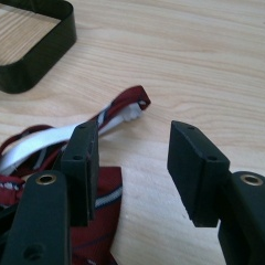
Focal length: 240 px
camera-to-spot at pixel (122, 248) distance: 131 mm
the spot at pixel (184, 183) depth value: 90 mm
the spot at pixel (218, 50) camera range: 226 mm
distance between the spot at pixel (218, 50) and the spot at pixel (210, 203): 185 mm
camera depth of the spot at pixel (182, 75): 206 mm
